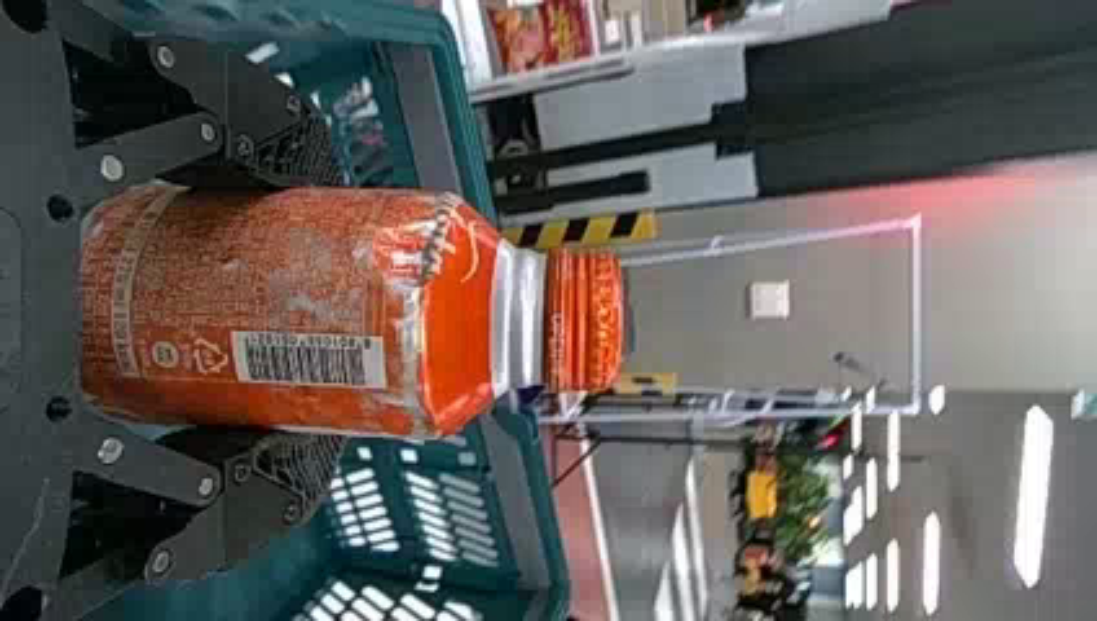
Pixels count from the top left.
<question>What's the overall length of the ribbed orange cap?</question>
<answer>close to 1.5in</answer>
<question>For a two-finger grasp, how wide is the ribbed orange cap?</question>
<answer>About 0.8in, judging by the image.</answer>
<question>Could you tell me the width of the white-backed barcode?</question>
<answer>I'd say 0.5in.</answer>
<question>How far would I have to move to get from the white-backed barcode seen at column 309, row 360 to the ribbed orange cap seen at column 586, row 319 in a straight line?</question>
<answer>Best guess: 2.6in.</answer>
